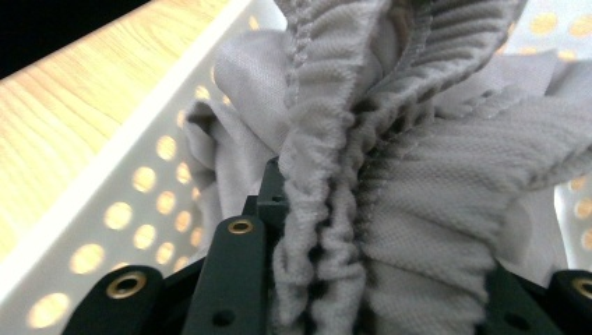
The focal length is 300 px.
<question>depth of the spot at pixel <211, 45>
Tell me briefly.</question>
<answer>114mm from the camera.</answer>
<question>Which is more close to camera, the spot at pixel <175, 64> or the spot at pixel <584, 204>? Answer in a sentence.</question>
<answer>The spot at pixel <584, 204> is closer.</answer>
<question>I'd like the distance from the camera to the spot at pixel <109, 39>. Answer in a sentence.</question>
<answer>The depth is 295mm.</answer>
